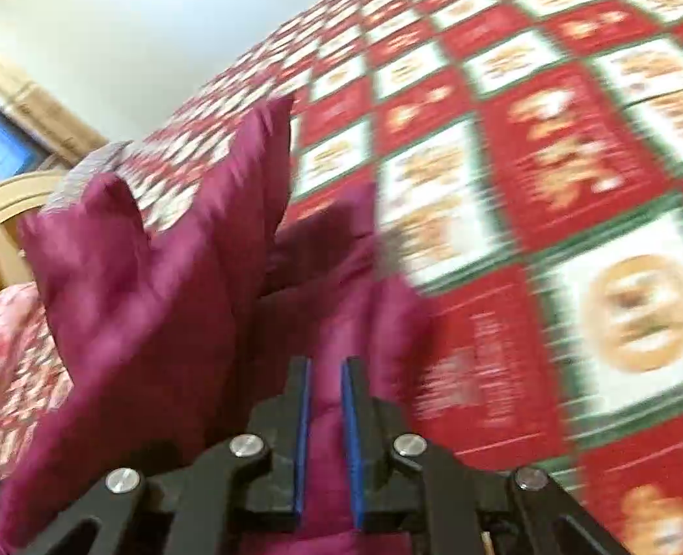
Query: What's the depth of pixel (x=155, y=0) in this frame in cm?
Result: 153.6 centimeters
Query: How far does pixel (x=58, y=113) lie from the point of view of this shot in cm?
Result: 154.5 centimeters
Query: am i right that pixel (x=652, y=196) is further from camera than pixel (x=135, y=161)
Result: nope
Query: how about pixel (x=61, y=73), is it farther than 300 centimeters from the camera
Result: nope
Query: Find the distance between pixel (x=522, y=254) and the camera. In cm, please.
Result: 19.0 centimeters
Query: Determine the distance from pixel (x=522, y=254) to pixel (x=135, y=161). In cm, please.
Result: 130.8 centimeters
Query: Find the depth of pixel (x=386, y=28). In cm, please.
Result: 51.6 centimeters
